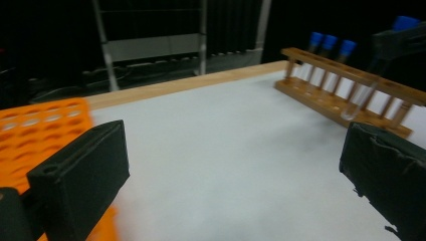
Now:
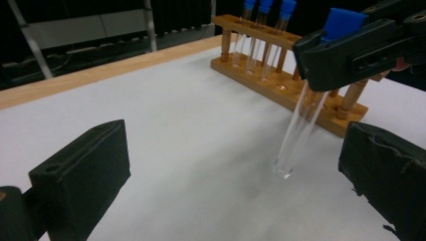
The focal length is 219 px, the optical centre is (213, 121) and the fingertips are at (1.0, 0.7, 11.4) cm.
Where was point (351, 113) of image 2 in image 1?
[396, 133]
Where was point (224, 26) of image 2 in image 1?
[290, 56]
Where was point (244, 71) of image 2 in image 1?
[304, 93]
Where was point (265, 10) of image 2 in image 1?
[327, 47]
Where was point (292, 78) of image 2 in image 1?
[345, 102]
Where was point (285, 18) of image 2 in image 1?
[345, 54]
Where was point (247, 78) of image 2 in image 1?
[306, 98]
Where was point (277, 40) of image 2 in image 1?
[336, 70]
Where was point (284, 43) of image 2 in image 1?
[342, 73]
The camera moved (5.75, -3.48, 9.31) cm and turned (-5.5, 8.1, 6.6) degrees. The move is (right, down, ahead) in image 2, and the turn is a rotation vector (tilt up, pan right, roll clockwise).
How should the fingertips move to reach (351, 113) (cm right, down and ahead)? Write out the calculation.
Same point in image 1: (396, 133)
Lens distortion: small
Without the rotation = (396, 133) rotated by (5.5, -8.1, -6.6) degrees = (348, 94)
Shift in y = 94 - 113 = -19 px
Pixels from centre = 94 - 121 = -27 px
Depth = (focal length × move down - pixels from centre × move ahead) / shift = (219 × (-3.48) - (-27) × 9.31) / (-19) = (-762.12 - (-251.37)) / (-19) = -510.75 / (-19) = 26.9 cm
Right of the camera ≈ 17.1 cm
Down from the camera ≈ -0.9 cm
Offset = (right, down, depth) - fingertips = (17.1, -0.9, 26.9) - (1.0, 0.7, 11.4) = (16.1, -1.6, 15.5) cm
Between the fingers? no
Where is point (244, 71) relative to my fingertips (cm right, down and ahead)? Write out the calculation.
Same point in image 1: (304, 93)
Lens distortion: small
Without the rotation = (304, 93) rotated by (5.5, -8.1, -6.6) degrees = (266, 65)
Shift in x = 266 - 244 = 22 px
Pixels from centre = 266 - 213 = 53 px
Depth = (focal length × move right - pixels from centre × move ahead) / shift = (219 × 5.75 - 53 × 9.31) / 22 = (1259.25 - 493.43) / 22 = 765.82 / 22 = 34.8 cm
Right of the camera = (x - centre x) × depth / focal length = (244 - 213) × 34.8 / 219 = 4.9 cm
Down from the camera = (y - centre y) × depth / focal length = (71 - 121) × 34.8 / 219 = -7.9 cm
Offset = (right, down, depth) - fingertips = (4.9, -7.9, 34.8) - (1.0, 0.7, 11.4) = (3.9, -8.6, 23.4) cm
Between the fingers? no
